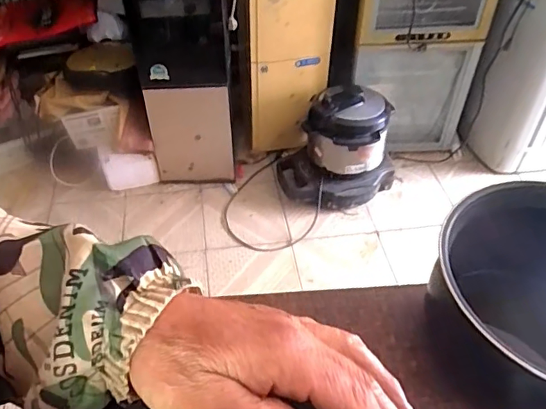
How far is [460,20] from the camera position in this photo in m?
1.641

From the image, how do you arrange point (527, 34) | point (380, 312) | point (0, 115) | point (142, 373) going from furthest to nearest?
point (0, 115) → point (527, 34) → point (380, 312) → point (142, 373)

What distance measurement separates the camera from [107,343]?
0.826 feet

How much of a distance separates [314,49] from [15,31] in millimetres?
1238

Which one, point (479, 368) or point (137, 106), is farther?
point (137, 106)

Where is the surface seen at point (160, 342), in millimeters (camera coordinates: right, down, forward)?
(-57, 68, 246)

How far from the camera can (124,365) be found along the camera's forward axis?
245 millimetres

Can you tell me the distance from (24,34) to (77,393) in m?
2.037

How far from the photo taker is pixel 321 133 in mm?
1678

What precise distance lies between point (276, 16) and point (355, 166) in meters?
0.568

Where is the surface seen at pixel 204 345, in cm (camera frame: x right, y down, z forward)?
(-3.4, 6.7, 24.1)

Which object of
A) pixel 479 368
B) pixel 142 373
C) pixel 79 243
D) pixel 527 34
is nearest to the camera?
pixel 142 373

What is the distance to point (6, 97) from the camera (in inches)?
75.66

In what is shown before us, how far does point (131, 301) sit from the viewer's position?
0.846 ft

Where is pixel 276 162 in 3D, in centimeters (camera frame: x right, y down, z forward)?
(0.8, -17.5, 202.1)

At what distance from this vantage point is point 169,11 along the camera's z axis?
1442mm

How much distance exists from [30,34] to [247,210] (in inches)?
45.54

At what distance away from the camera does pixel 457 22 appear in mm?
1653

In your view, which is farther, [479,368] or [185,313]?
[479,368]

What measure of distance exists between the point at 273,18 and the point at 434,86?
0.736 m

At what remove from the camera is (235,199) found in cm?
186.9

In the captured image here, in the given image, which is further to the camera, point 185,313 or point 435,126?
point 435,126

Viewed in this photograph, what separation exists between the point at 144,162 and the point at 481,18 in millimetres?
1242
